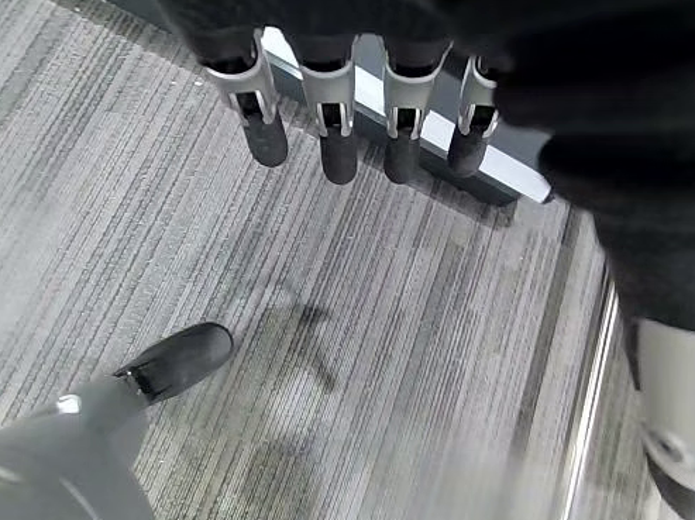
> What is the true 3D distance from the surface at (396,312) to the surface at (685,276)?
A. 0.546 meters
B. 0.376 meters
A
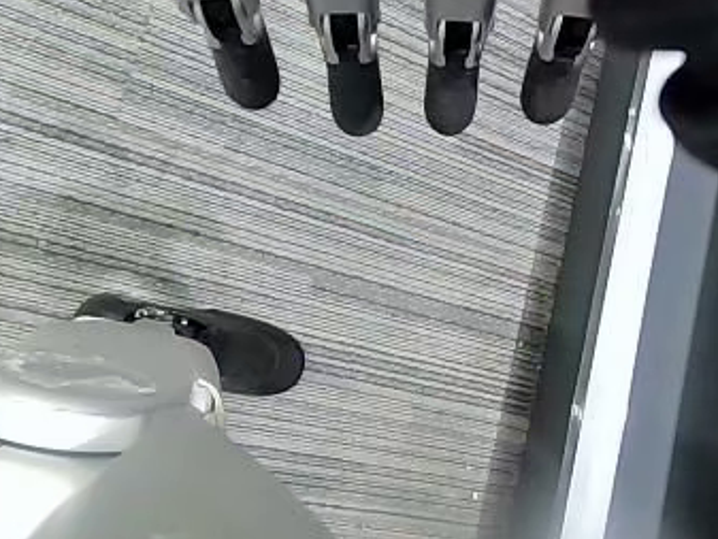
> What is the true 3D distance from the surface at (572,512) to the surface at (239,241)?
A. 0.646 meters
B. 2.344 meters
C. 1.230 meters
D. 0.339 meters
D
